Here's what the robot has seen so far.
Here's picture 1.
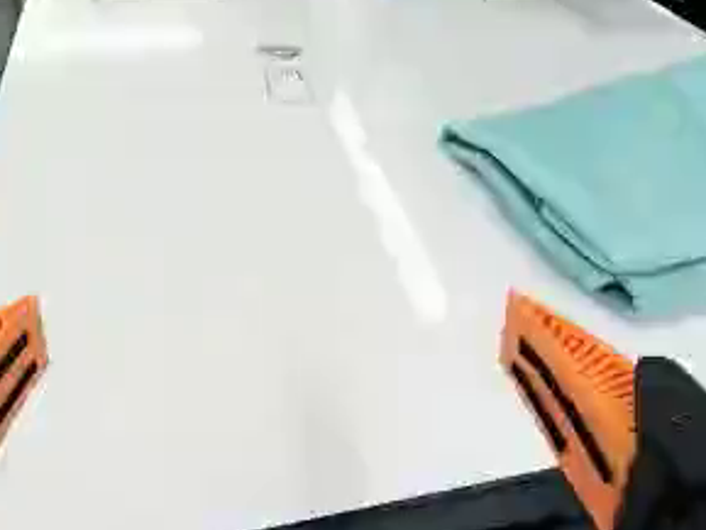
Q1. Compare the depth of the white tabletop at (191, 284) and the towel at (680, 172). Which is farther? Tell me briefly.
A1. Looks like the towel.

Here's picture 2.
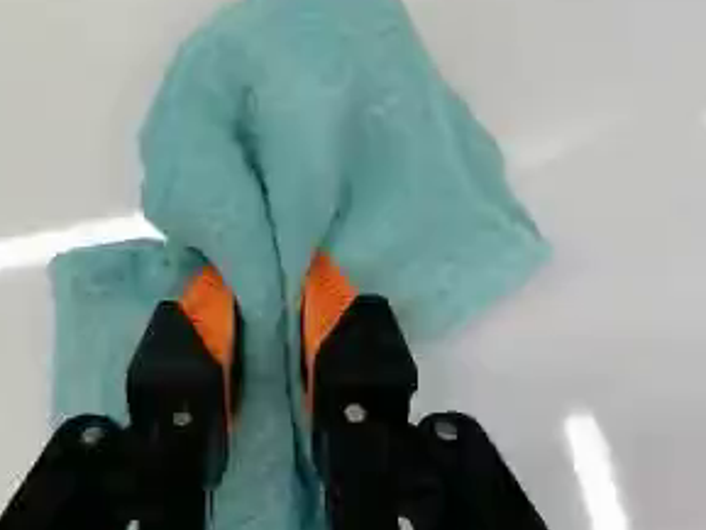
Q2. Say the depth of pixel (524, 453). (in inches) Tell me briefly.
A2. The camera is 8.9 inches from pixel (524, 453).

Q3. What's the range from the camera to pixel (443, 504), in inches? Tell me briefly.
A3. Roughly 5.1 inches from the viewpoint.

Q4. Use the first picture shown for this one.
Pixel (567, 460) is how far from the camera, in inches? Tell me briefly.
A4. Roughly 6.2 inches.

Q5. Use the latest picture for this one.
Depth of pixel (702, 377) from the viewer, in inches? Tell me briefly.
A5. Its depth is about 9.4 inches.

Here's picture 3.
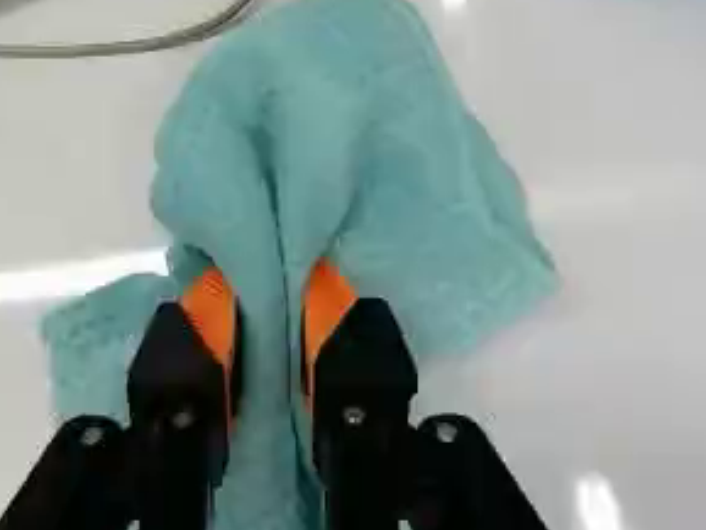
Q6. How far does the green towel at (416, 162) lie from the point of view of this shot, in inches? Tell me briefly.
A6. Close to 7.7 inches.

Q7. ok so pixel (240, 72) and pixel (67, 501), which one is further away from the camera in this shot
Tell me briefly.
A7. The farther one is pixel (240, 72).

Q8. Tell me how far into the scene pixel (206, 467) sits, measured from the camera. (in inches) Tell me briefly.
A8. Around 4.7 inches.

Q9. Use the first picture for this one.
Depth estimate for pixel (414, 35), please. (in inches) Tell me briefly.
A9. It's 19.6 inches away.

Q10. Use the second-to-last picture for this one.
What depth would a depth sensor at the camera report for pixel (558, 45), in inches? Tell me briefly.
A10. That's 9.4 inches.

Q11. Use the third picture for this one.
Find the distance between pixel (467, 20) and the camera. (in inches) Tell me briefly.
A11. 9.5 inches or so.

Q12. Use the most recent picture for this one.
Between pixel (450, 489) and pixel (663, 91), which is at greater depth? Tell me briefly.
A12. Pixel (663, 91) is the farther one.

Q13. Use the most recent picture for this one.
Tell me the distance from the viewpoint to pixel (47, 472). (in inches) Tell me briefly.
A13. Around 4.5 inches.

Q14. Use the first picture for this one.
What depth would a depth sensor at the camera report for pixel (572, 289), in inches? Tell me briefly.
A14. It's roughly 12.4 inches from the lens.

